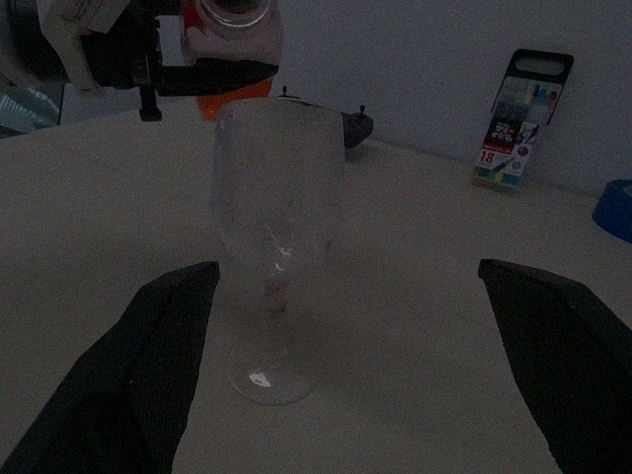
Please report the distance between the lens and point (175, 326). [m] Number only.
0.074
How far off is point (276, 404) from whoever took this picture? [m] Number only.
0.241
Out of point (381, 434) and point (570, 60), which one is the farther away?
point (570, 60)
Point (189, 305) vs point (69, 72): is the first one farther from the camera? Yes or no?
No
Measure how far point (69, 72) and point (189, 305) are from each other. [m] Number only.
0.209
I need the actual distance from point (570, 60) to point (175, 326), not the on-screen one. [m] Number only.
0.650
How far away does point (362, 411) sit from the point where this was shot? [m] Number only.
0.241
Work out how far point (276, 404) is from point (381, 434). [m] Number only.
0.065
